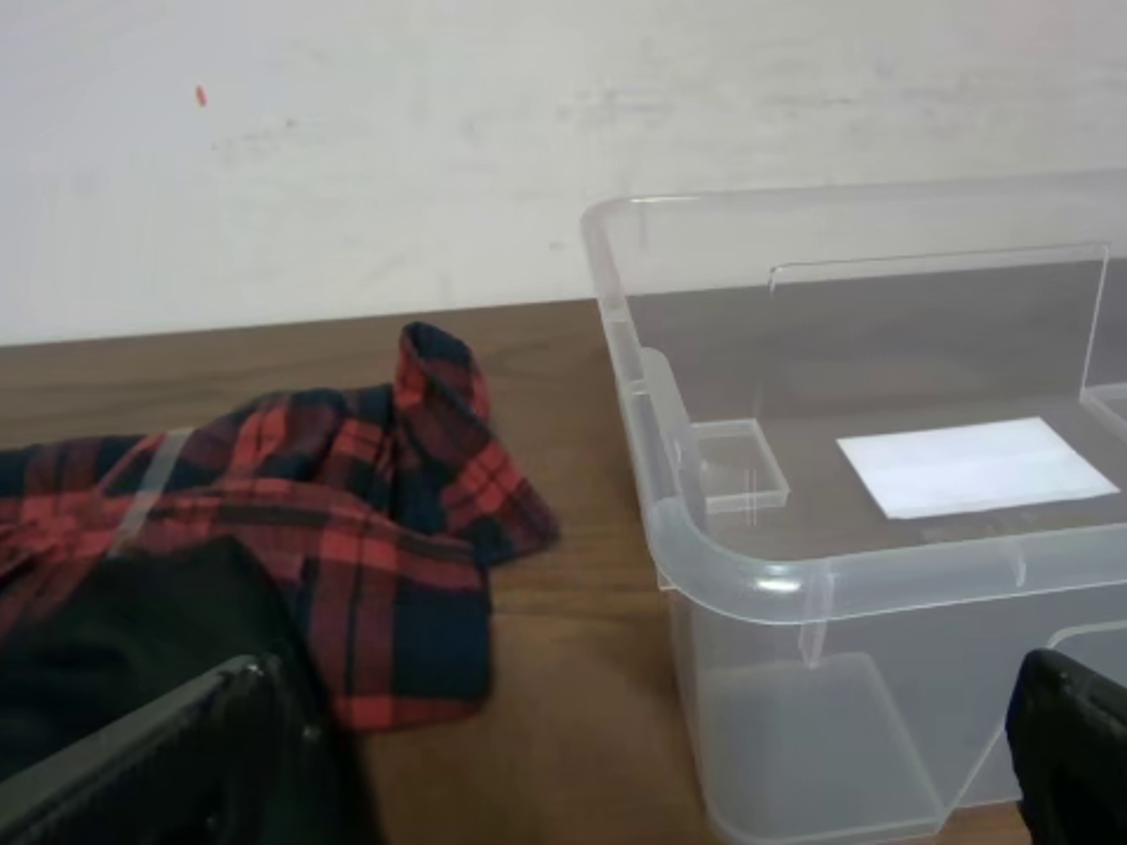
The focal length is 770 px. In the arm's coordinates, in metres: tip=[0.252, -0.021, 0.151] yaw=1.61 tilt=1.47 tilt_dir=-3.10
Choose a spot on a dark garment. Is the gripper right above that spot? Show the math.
Dark garment: at (163, 613)
Spot straight below the gripper: below the picture
Gap right in the picture ≈ -0.156 m
Gap up in the picture ≈ 0.117 m
Picture right, in the arm's axes = (cos(yaw), sin(yaw)) = (cos(1.61), sin(1.61)) = (-0.039, 0.999)
Picture up, in the arm's axes = (-sin(yaw), cos(yaw)) = (-0.999, -0.039)
Move = gap right × picture right + gap up × picture up = -0.156 × (-0.039, 0.999) + 0.117 × (-0.999, -0.039) = (-0.111, -0.160) m
Target = tip + move = (0.252, -0.021) + (-0.111, -0.160) = (0.141, -0.181) m
Length of the move = √((-0.111)² + (-0.160)²) = 0.195 m
Lined up (within 0.02 m)? 0.195 ≥ 0.02, so no
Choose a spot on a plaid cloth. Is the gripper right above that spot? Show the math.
Plaid cloth: at (360, 482)
Spot straight below the gripper: below the picture
Gap right in the picture ≈ -0.119 m
Gap up in the picture ≈ 0.209 m
Picture right, in the arm's axes = (cos(yaw), sin(yaw)) = (cos(1.61), sin(1.61)) = (-0.039, 0.999)
Picture up, in the arm's axes = (-sin(yaw), cos(yaw)) = (-0.999, -0.039)
Move = gap right × picture right + gap up × picture up = -0.119 × (-0.039, 0.999) + 0.209 × (-0.999, -0.039) = (-0.204, -0.127) m
Target = tip + move = (0.252, -0.021) + (-0.204, -0.127) = (0.048, -0.148) m
Length of the move = √((-0.204)² + (-0.127)²) = 0.240 m
Lined up (within 0.02 m)? 0.240 ≥ 0.02, so no
